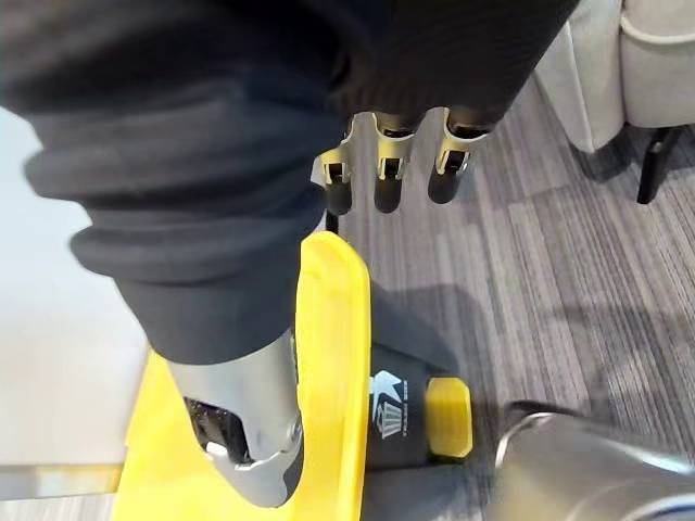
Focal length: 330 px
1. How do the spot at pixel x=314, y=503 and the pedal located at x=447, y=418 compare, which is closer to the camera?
the spot at pixel x=314, y=503
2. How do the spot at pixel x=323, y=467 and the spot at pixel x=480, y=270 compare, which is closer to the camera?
the spot at pixel x=323, y=467
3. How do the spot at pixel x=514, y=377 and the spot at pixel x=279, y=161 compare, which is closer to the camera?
the spot at pixel x=279, y=161
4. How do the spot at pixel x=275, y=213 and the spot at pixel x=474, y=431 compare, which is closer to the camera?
the spot at pixel x=275, y=213
